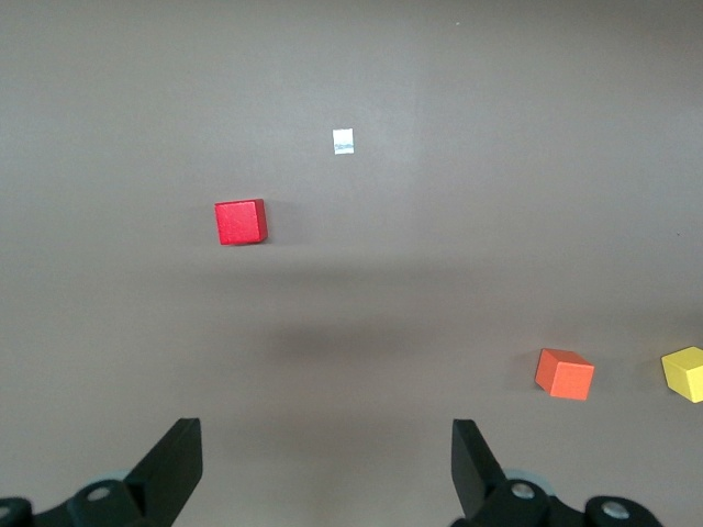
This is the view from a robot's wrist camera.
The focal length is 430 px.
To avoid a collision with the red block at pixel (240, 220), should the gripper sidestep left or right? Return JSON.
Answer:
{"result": "right"}
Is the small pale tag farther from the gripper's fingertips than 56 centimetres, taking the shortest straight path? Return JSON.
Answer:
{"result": false}
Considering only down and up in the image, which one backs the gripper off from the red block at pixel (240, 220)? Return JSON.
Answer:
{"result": "down"}
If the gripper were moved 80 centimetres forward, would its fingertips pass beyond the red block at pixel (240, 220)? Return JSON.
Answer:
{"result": true}
